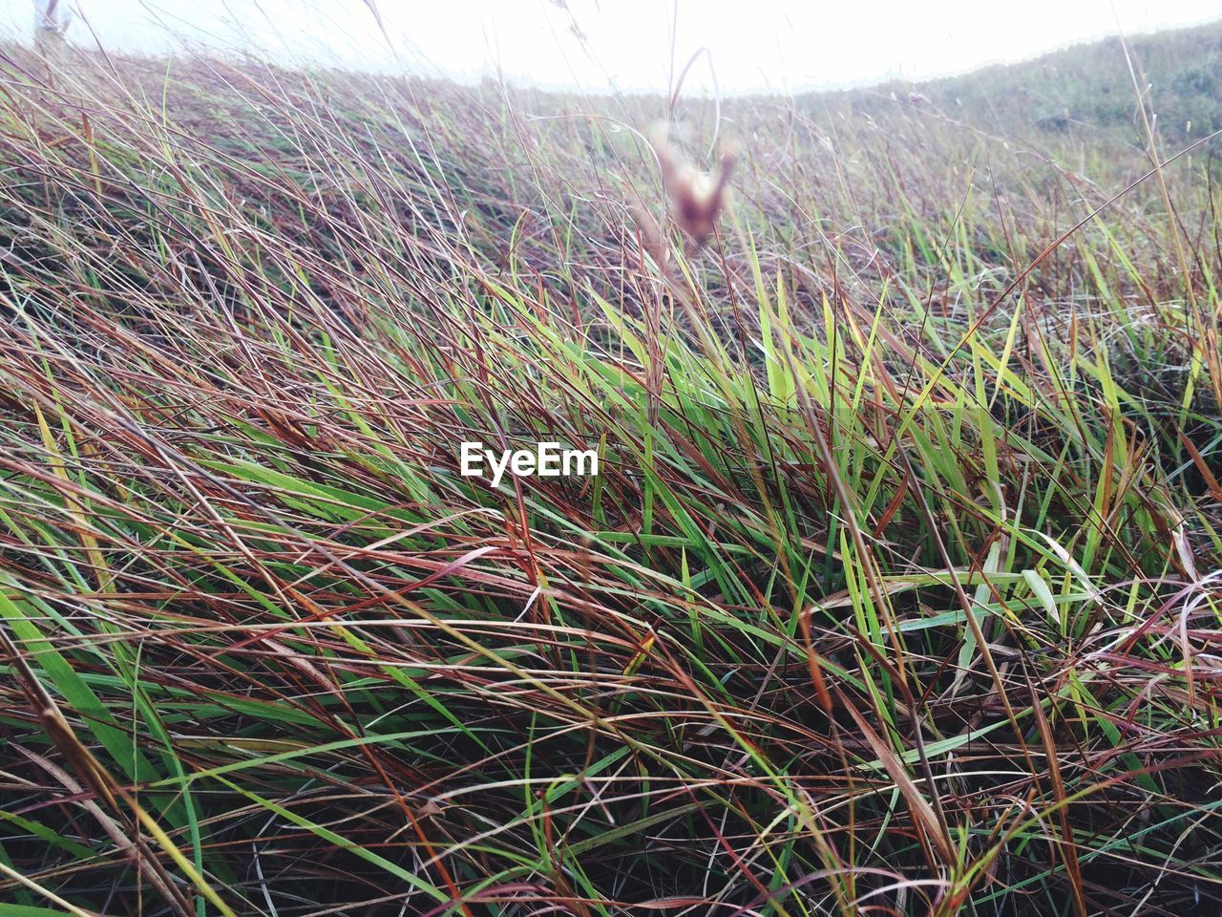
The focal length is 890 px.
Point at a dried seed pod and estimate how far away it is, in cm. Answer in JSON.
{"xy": [693, 190], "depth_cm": 16.7}
